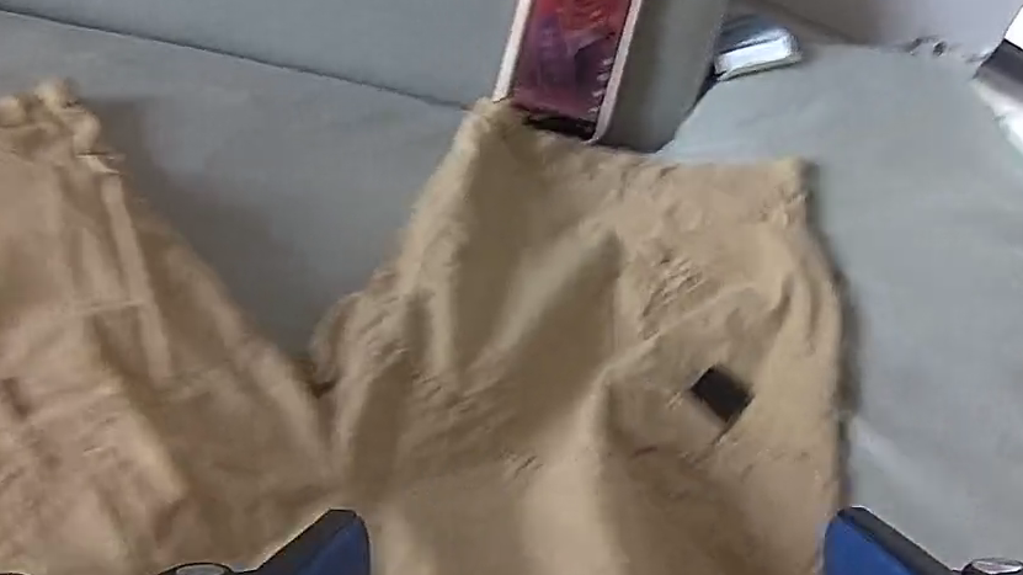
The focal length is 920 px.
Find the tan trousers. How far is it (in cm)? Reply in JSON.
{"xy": [595, 559], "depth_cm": 36.9}
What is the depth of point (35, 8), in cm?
56.0
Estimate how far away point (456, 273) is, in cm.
48.8
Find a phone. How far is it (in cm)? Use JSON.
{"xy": [560, 75], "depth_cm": 66.1}
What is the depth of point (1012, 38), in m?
1.02
